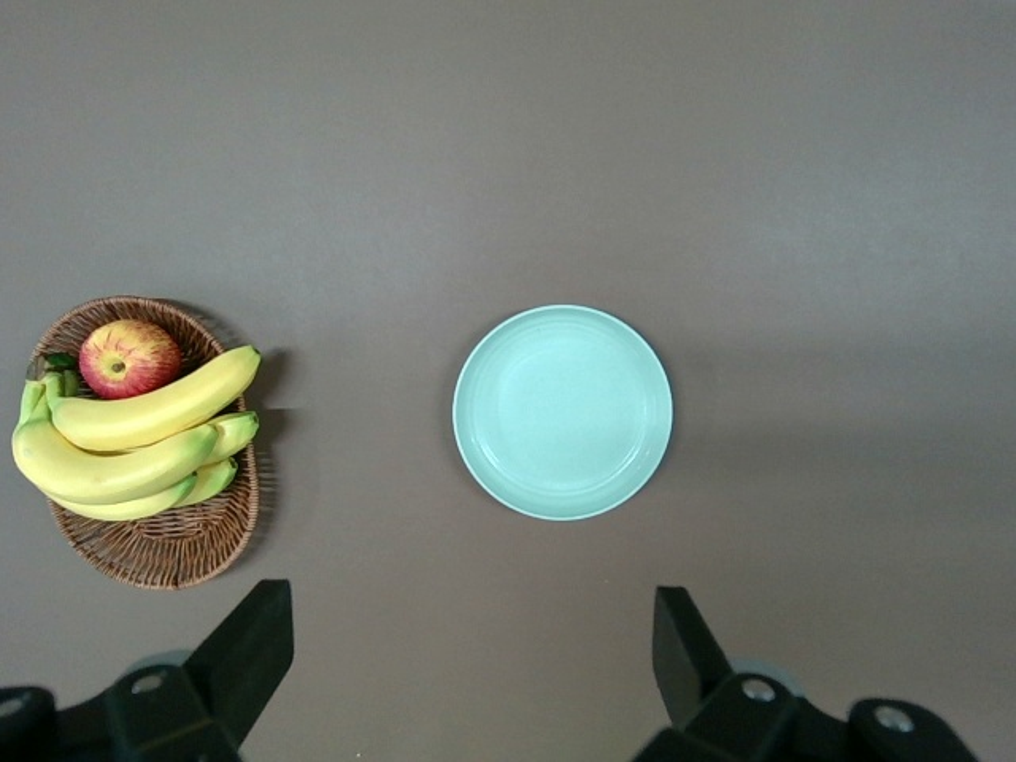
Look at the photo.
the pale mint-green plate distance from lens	579 mm
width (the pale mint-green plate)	198 mm
